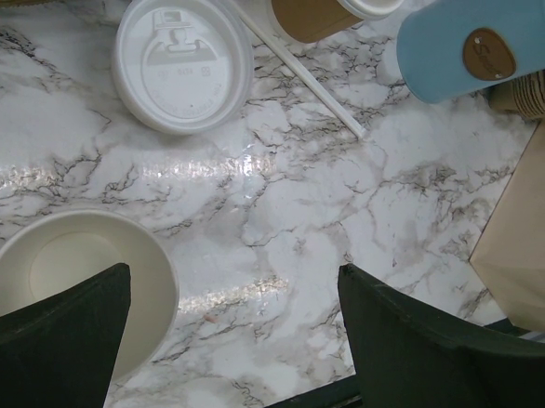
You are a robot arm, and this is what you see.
Input: For a vector drawn from the straw at (271,41) to the taller light-blue cup at (458,46) in image coordinates, does its horizontal component point left or right?
Output: right
Input: If the straw at (271,41) started tipping sideways toward the white lid at (182,69), which side of the straw at (271,41), left or right as the camera sees it, would need a brace?
Output: left
Input: Would pulling the taller light-blue cup at (458,46) toward the white lid at (182,69) mean dragging it to the left in the image?
Output: yes
